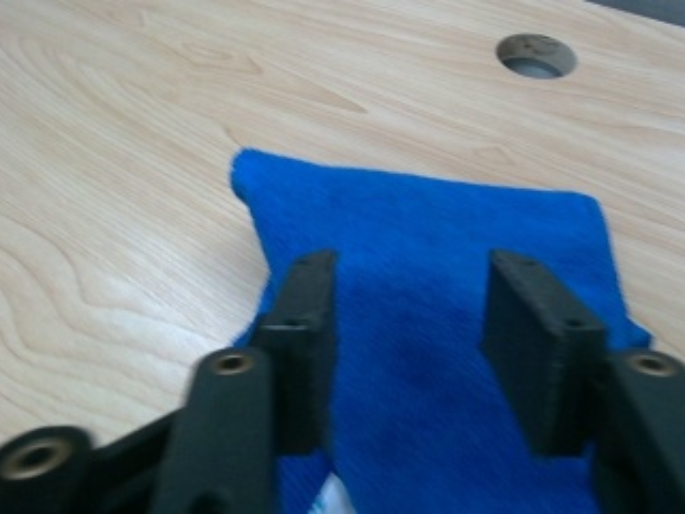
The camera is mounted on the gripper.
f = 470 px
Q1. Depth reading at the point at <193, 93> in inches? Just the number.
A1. 11

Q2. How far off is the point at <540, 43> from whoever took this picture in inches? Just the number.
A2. 11

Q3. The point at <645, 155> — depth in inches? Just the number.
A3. 9

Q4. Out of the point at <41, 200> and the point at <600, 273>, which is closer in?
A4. point at <600, 273>

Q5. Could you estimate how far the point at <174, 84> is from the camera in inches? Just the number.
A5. 11

